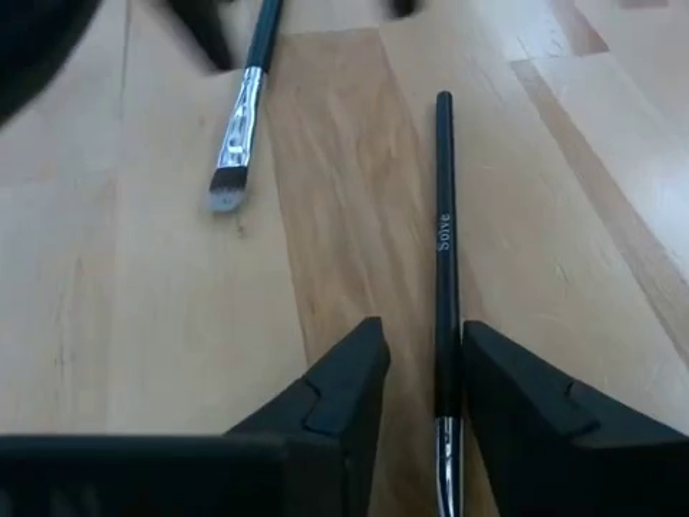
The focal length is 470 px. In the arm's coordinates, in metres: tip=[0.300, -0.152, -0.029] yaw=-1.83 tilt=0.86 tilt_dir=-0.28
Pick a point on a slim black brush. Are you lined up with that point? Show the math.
Slim black brush: pixel (444, 246)
Where the gripper would land if it went straight down: (425, 344)
Offset right in the picture ≈ 0.004 m
Offset up in the picture ≈ 0.021 m
Picture right, in the arm's axes = (cos(yaw), sin(yaw)) = (cos(-1.83), sin(-1.83)) = (-0.256, -0.967)
Picture up, in the arm's axes = (-sin(yaw), cos(yaw)) = (0.967, -0.256)
Move = offset right * picture right + offset up * picture up = 0.004 * (-0.256, -0.967) + 0.021 * (0.967, -0.256) = (0.019, -0.009) m
Target = tip + move = (0.300, -0.152) + (0.019, -0.009) = (0.319, -0.161) m
Distance to move = sqrt(0.019^2 + (-0.009)^2) = 0.021 m
Lined up (within 0.02 m)? 0.021 >= 0.02, so no
